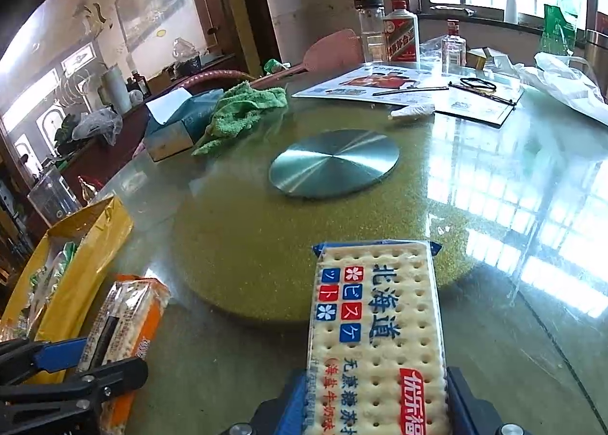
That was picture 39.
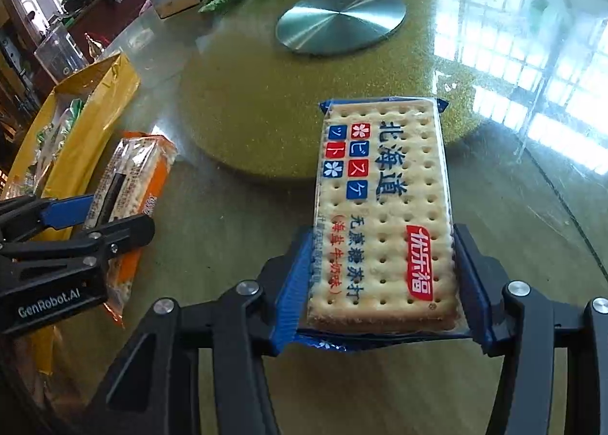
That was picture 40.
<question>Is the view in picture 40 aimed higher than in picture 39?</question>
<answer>no</answer>
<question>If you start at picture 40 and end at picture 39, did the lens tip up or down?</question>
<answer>up</answer>
